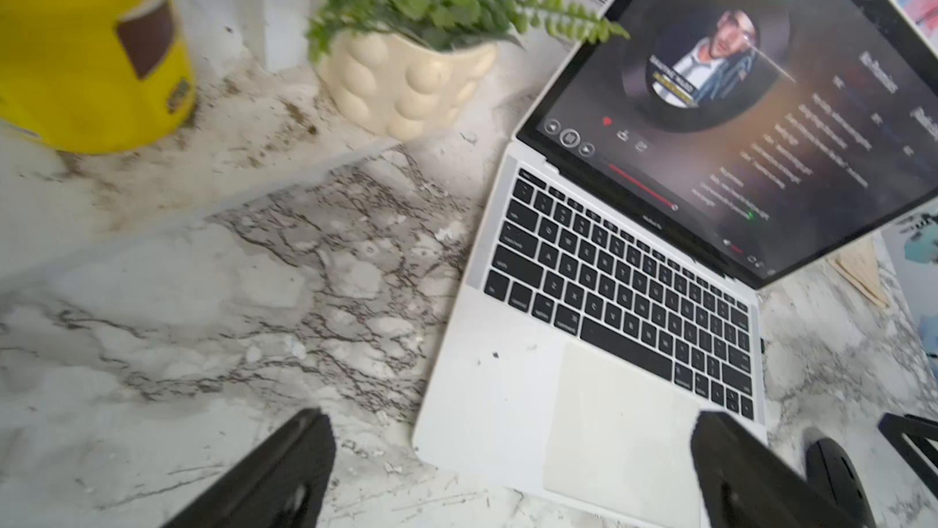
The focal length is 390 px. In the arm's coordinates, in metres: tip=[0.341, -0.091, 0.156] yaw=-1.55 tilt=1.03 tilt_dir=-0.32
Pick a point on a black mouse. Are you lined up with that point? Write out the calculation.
Black mouse: pixel (829, 469)
Where the gripper would land, going straight down: (381, 422)
Gap right in the image ≈ 0.411 m
Gap up in the image ≈ -0.039 m
Image right, in the arm's axes = (cos(yaw), sin(yaw)) = (cos(-1.55), sin(-1.55)) = (0.021, -1.000)
Image up, in the arm's axes = (-sin(yaw), cos(yaw)) = (1.000, 0.021)
Move = gap right · image right + gap up · image up = 0.411 · (0.021, -1.000) + (-0.039) · (1.000, 0.021) = (-0.030, -0.412) m
New position = tip + move = (0.341, -0.091) + (-0.030, -0.412) = (0.311, -0.503) m
Distance to move = √((-0.030)² + (-0.412)²) = 0.413 m
Lined up (within 0.02 m)? 0.413 ≥ 0.02, so no
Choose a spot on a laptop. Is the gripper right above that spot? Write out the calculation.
Laptop: pixel (721, 143)
Where the gripper would land, going straight down: (381, 422)
Gap right in the image ≈ 0.195 m
Gap up in the image ≈ 0.168 m
Image right, in the arm's axes = (cos(yaw), sin(yaw)) = (cos(-1.55), sin(-1.55)) = (0.021, -1.000)
Image up, in the arm's axes = (-sin(yaw), cos(yaw)) = (1.000, 0.021)
Move = gap right · image right + gap up · image up = 0.195 · (0.021, -1.000) + 0.168 · (1.000, 0.021) = (0.172, -0.191) m
New position = tip + move = (0.341, -0.091) + (0.172, -0.191) = (0.513, -0.282) m
Distance to move = √(0.172² + (-0.191)²) = 0.257 m
Lined up (within 0.02 m)? 0.257 ≥ 0.02, so no
